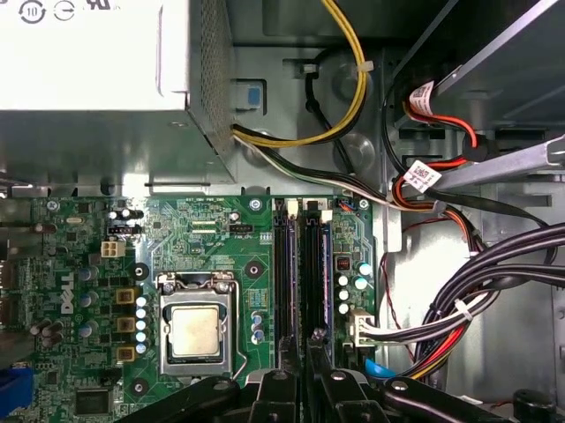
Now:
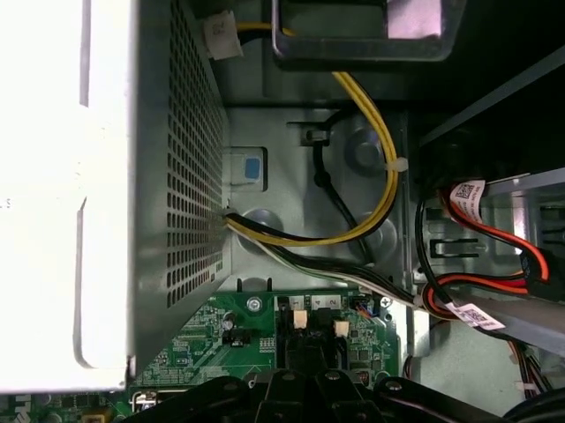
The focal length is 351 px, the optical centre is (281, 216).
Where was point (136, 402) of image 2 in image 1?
[158, 281]
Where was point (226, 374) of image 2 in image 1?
[232, 262]
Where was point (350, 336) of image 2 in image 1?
[334, 231]
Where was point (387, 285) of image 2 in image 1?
[365, 187]
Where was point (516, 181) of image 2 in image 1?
[454, 75]
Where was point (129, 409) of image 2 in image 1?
[153, 288]
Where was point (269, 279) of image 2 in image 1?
[268, 187]
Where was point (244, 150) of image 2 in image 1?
[247, 81]
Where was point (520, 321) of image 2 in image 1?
[453, 172]
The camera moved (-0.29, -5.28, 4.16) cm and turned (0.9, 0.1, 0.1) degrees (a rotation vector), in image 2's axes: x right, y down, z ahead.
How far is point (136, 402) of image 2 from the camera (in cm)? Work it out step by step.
Same point in image 1: (158, 281)
Lens distortion: small
With the camera's turn undone = (158, 281) rotated by (-0.9, -0.1, -0.1) degrees = (157, 287)
Disparity in y = 287 - 402 = -115 px
Pixels from centre = 287 - 216 = 71 px
Depth = (focal length * move down - pixels from centre * move ahead) / disparity = (351 * (-5.28) - 71 * 4.16) / (-115) = (-1853.28 - 295.36) / (-115) = -2148.64 / (-115) = 18.7 cm
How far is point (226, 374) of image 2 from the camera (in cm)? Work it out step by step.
Same point in image 1: (232, 262)
Lens distortion: small
With the camera's turn undone = (232, 262) rotated by (-0.9, -0.1, -0.1) degrees = (231, 268)
Disparity in y = 268 - 374 = -106 px
Pixels from centre = 268 - 216 = 52 px
Depth = (focal length * move down - pixels from centre * move ahead) / disparity = (351 * (-5.28) - 52 * 4.16) / (-106) = (-1853.28 - 216.32) / (-106) = -2069.6 / (-106) = 19.5 cm
